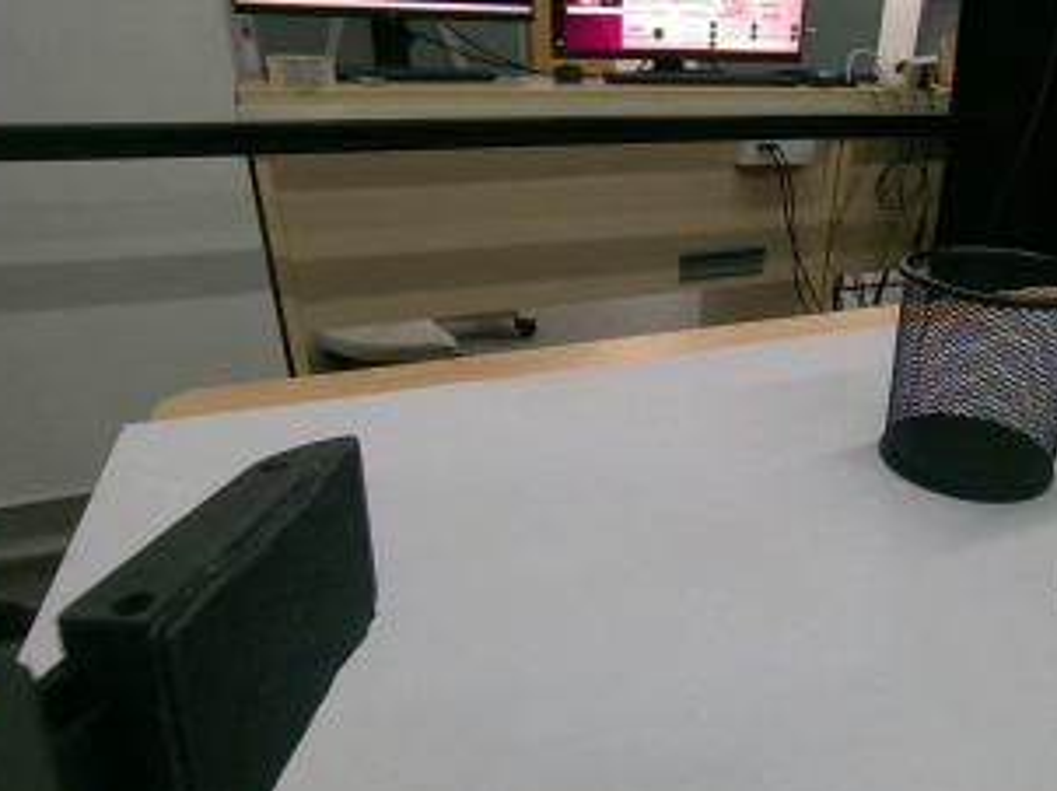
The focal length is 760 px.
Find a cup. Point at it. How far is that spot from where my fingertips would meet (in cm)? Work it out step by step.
Where the fingertips would meet: pixel (708, 463), depth ~ 11.2 cm
Cup: pixel (999, 306), depth ~ 30.8 cm
Forward = object depth - fingertip depth = 30.8 - 11.2 = 19.6 cm
Right of the fingertips ~ 13.8 cm
Down from the fingertips ~ -5.2 cm
Distance = sqrt(forward**2 + right**2 + down**2) = sqrt(19.6**2 + 13.8**2 + (-5.2)**2) = 24.5 cm
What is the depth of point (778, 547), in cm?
31.3
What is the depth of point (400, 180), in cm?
135.1
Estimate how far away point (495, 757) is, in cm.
21.5
